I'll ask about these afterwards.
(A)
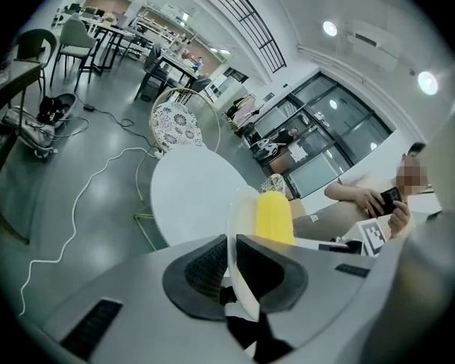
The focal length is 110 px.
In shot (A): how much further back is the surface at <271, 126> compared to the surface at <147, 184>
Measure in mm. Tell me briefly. My estimate is 3060 millimetres.
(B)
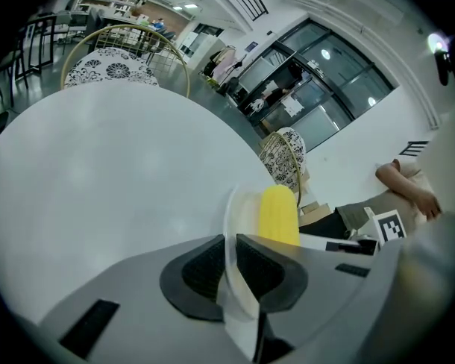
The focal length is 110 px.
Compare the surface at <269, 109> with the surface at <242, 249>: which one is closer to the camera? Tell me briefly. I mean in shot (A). The surface at <242, 249>, I think.
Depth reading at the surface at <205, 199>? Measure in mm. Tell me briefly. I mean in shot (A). Around 348 millimetres.
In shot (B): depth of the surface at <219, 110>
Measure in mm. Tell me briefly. It's about 2398 millimetres away.
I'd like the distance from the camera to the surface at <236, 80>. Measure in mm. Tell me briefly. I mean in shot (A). I'd estimate 4090 millimetres.
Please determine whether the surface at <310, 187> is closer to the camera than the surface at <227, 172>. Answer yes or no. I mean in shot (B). No.
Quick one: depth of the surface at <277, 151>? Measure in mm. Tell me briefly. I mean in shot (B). Its depth is about 588 millimetres.
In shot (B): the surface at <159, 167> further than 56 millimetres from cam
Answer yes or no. Yes.
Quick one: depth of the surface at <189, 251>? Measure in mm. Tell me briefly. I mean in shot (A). Close to 72 millimetres.
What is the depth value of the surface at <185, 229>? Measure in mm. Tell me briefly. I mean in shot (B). The surface at <185, 229> sits about 100 millimetres away.
